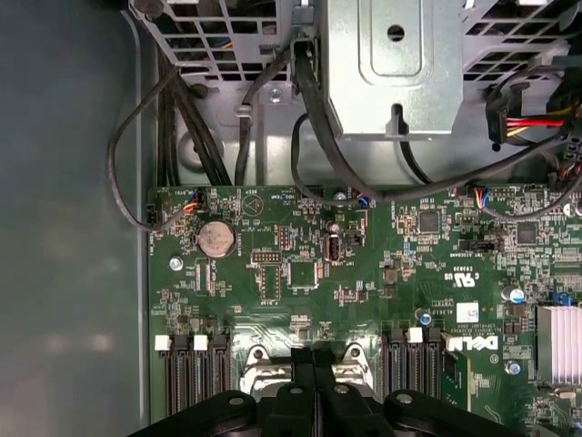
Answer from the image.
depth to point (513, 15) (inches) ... 6
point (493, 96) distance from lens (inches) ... 8
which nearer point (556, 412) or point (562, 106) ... point (562, 106)
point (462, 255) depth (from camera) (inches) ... 8
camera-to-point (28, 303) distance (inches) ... 4
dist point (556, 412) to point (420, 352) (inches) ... 4
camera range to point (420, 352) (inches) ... 8
